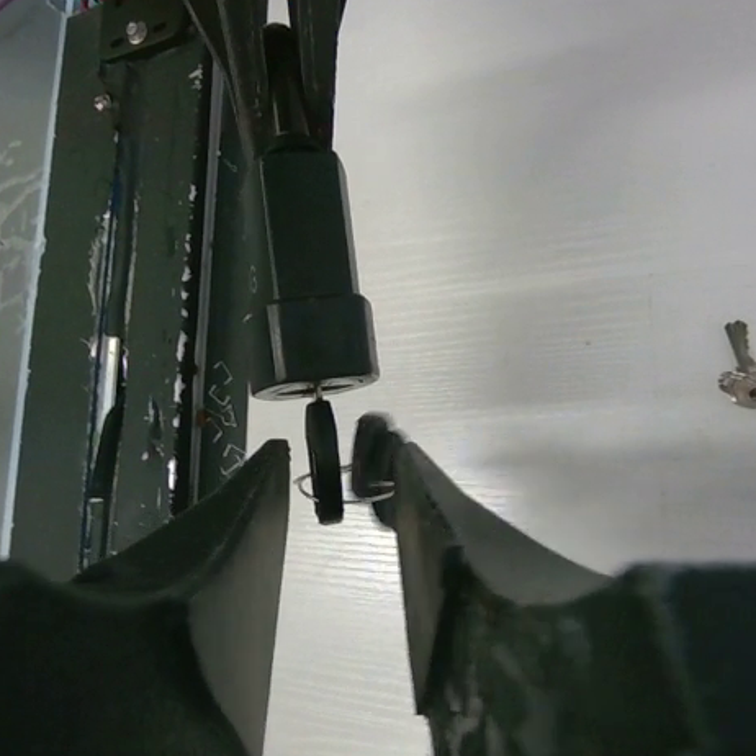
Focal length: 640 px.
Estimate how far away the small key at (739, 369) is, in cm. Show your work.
Real size: about 1.6 cm
Opposite edges: (718, 382), (755, 361)
Size in pixels = sqrt((755 - 718)^2 + (382 - 361)^2) = 43 px
Distance from the camera = focal length * real size / size in pixels = 640 * 1.6 / 43 = 23.8 cm
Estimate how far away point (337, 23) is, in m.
0.134
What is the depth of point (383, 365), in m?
0.305
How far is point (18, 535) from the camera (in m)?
0.380
